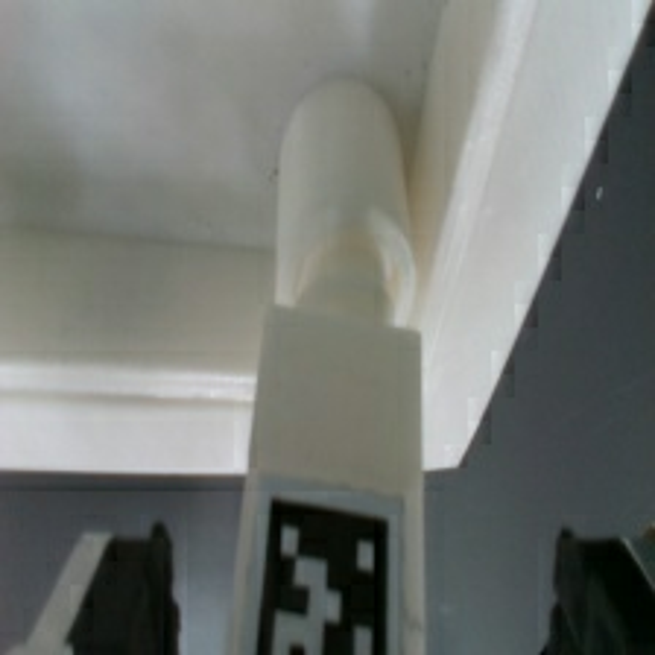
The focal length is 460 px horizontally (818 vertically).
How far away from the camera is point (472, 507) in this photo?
0.228 meters

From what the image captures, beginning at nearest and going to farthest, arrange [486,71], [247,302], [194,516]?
[486,71] < [247,302] < [194,516]

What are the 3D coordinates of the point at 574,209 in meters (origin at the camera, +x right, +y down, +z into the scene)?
(0.074, -0.019, 0.142)

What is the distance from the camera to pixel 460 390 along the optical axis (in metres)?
0.129

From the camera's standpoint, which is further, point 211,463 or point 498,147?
point 211,463

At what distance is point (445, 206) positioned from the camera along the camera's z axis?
0.098m

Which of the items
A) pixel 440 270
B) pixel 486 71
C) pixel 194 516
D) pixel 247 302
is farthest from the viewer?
pixel 194 516

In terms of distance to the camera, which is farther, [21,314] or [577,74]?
[21,314]

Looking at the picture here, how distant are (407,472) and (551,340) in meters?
0.112

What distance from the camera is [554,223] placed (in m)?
0.102

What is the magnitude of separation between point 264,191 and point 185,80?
1.03 inches

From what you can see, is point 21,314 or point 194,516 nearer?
point 21,314

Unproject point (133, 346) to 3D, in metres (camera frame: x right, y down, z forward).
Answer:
(-0.051, 0.004, 0.120)

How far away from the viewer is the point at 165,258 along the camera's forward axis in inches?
5.18

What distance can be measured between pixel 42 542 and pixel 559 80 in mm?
233

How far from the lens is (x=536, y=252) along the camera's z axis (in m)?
0.106

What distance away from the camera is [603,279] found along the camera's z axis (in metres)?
0.157

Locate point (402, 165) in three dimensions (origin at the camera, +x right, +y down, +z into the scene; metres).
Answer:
(0.018, -0.022, 0.117)

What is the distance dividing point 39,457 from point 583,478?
222mm

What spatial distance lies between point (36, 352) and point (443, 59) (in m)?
0.106

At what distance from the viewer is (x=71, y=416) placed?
122mm

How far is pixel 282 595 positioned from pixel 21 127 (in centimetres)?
9.4

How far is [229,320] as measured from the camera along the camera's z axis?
127 mm
